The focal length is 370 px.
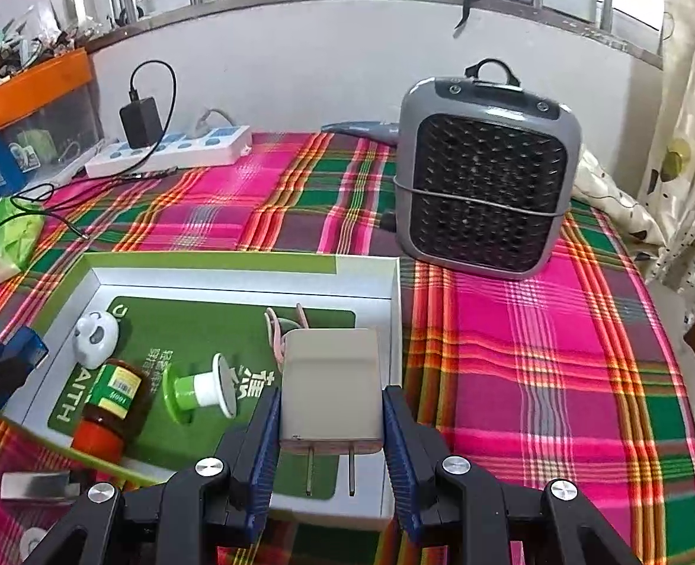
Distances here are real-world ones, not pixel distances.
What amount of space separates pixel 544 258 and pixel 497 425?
120 millimetres

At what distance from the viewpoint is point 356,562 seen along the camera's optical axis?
0.406 ft

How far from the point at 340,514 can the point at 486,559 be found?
0.08m

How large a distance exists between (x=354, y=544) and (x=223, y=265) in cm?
18.1

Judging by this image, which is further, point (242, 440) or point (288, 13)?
point (288, 13)

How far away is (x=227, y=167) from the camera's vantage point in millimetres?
402

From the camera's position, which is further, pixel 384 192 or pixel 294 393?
pixel 384 192

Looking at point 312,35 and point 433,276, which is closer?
point 433,276

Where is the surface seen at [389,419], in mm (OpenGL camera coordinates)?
(12, -39, -99)

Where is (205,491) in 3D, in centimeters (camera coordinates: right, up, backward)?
(-3.0, -4.5, -6.5)

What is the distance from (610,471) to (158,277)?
320mm

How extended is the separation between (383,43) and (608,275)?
0.46 meters

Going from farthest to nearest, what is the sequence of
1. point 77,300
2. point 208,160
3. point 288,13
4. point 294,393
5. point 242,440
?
point 288,13 → point 208,160 → point 77,300 → point 294,393 → point 242,440

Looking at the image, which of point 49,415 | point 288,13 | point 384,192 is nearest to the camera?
point 49,415

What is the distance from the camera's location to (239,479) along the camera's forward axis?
0.226 ft

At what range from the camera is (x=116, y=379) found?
15.6 cm

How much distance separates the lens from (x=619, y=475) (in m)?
0.14

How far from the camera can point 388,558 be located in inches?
4.92

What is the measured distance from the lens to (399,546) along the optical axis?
12.9 cm

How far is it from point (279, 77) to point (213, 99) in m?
0.13

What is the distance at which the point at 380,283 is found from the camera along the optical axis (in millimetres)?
227

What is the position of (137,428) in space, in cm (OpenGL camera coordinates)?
(-11.6, -8.0, -16.7)

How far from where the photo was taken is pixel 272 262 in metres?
0.22
